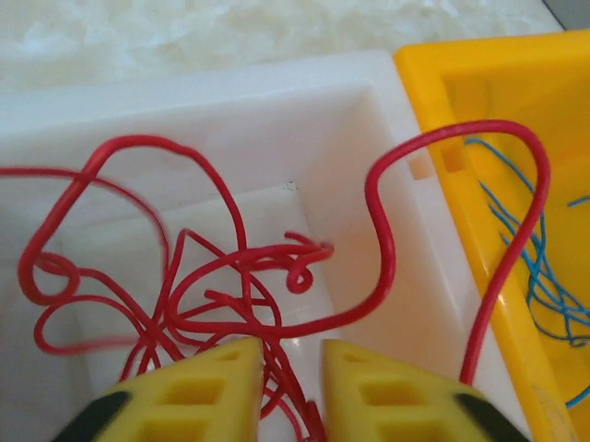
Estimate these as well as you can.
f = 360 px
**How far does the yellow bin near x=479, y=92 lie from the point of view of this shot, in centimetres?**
12

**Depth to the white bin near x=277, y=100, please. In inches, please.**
4

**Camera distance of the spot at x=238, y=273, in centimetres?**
15

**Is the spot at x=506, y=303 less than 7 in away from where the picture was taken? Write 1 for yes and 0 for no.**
1

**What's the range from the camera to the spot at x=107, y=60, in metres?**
0.16

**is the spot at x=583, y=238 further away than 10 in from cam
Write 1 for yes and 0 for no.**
0

